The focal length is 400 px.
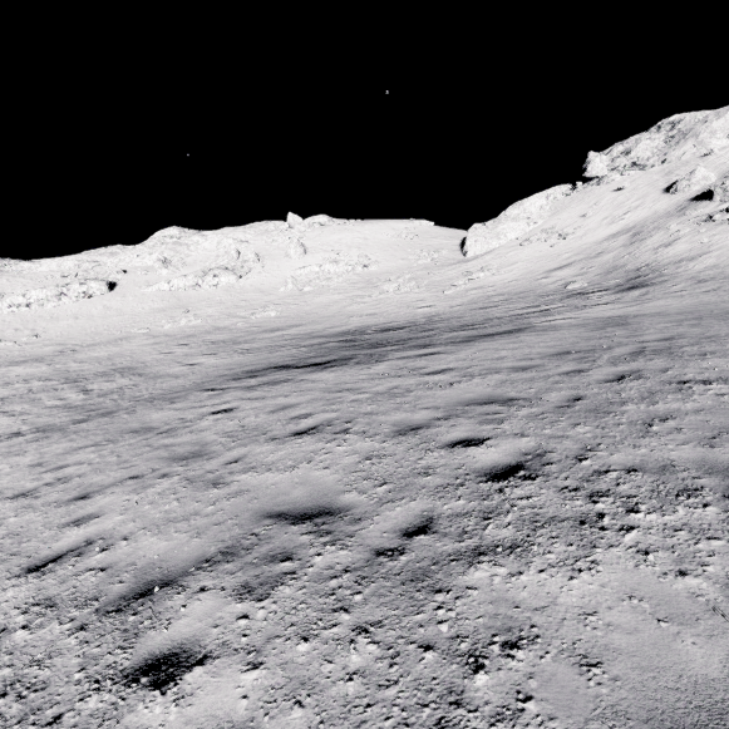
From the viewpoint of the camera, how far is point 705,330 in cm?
1055

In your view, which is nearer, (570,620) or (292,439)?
(570,620)

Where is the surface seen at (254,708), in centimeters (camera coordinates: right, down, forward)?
(-70, 216, 259)

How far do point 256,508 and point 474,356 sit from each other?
324 inches

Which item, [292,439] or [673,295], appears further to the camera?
[673,295]

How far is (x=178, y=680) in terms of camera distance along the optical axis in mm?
2933

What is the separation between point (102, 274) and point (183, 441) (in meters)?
55.3

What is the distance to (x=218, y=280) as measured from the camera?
48820 mm

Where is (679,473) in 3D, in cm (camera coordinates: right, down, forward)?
(308, 106, 406)

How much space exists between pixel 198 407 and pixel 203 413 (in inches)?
37.4

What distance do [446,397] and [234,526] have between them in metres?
4.86

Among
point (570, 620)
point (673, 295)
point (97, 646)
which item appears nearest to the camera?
point (570, 620)

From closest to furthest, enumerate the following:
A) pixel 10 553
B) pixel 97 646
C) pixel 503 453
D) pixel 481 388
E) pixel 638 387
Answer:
pixel 97 646
pixel 503 453
pixel 10 553
pixel 638 387
pixel 481 388

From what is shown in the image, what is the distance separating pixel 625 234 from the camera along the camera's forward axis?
34197 mm

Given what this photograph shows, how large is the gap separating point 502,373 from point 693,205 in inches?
1361

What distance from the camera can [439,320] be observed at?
24.9 metres

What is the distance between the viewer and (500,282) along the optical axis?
35.3 meters

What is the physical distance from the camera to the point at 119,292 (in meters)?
48.2

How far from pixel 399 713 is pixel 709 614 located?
2.00m

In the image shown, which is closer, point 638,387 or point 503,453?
point 503,453

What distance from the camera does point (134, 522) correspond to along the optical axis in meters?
5.55

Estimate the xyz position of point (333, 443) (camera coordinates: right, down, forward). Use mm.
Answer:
(-543, 1327, 6841)

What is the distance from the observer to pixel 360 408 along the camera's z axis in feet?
28.0
